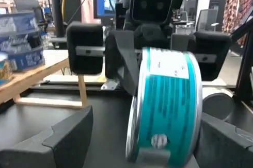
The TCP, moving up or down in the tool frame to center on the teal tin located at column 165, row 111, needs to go 15 mm up.
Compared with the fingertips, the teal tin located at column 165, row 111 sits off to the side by 11 mm to the right.
